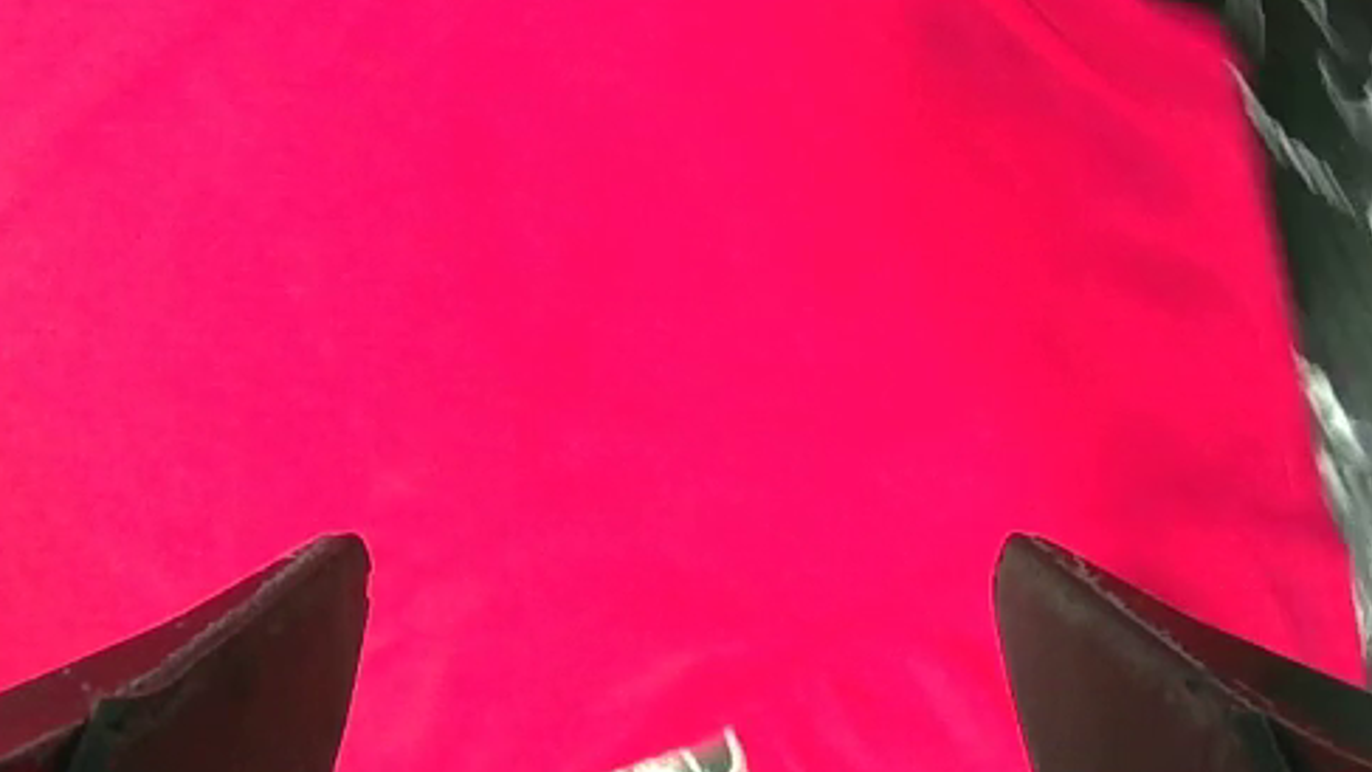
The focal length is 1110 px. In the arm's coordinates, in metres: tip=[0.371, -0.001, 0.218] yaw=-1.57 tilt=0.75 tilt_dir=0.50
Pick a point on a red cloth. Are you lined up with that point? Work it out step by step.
Red cloth: pixel (612, 176)
Going straight down, the gripper lands at: (961, 342)
Offset right in the picture ≈ -0.116 m
Offset up in the picture ≈ 0.049 m
Picture right, in the arm's axes = (cos(yaw), sin(yaw)) = (cos(-1.57), sin(-1.57)) = (0.001, -1.000)
Picture up, in the arm's axes = (-sin(yaw), cos(yaw)) = (1.000, 0.001)
Move = offset right × picture right + offset up × picture up = -0.116 × (0.001, -1.000) + 0.049 × (1.000, 0.001) = (0.049, 0.116) m
New position = tip + move = (0.371, -0.001) + (0.049, 0.116) = (0.420, 0.115) m
Distance to move = √(0.049² + 0.116²) = 0.126 m
Lined up (within 0.02 m)? 0.126 ≥ 0.02, so no
